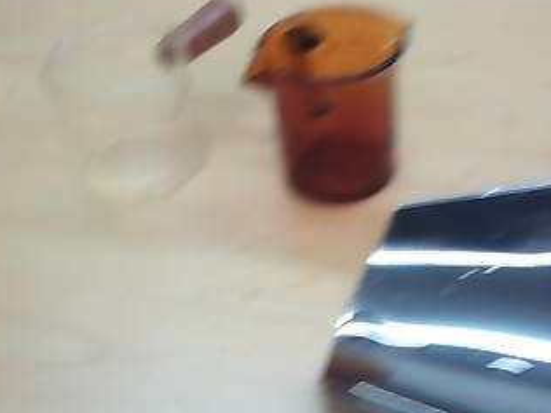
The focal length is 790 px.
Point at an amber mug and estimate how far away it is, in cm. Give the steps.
Pixel: (326, 61)
Endpoints: (312, 197), (330, 8)
Size in the image = √((330 - 312)² + (197 - 8)²) = 190 px
Real size ≈ 7.7 cm
Distance from the camera = focal length · real size / size in the image = 790 · 7.7 / 190 = 32.0 cm
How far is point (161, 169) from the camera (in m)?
0.359
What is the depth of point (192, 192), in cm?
34.7
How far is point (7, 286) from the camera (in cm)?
31.7
